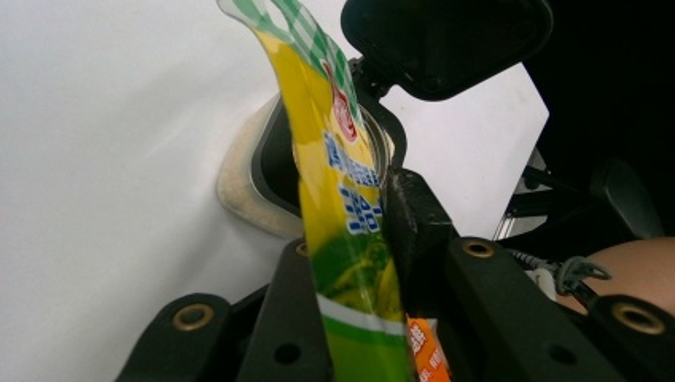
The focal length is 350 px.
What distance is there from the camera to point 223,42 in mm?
229

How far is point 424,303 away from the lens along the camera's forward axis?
8.3cm

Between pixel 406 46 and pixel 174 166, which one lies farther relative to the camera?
pixel 174 166

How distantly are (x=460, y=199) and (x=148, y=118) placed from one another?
0.904 ft

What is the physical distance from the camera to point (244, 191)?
0.19m

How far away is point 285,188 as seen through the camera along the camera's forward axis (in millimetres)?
153

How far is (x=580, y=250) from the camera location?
1.451 feet

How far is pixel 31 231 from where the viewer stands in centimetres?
16.4

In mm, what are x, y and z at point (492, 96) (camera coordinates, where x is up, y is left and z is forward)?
(107, -176, 390)

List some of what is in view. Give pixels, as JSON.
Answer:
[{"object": "thin bag", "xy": [335, 159]}]

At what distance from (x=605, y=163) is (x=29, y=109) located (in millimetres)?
513

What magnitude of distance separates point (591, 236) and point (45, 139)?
528 millimetres

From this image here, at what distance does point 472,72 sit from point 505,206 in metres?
0.26

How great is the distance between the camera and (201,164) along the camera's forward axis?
212mm

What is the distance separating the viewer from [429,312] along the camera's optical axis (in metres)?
0.08

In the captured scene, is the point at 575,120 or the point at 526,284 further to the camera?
the point at 575,120

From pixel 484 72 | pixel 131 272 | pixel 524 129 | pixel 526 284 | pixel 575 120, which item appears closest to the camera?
pixel 526 284

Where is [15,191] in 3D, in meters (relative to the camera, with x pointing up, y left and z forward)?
(0.000, 0.153, 0.163)
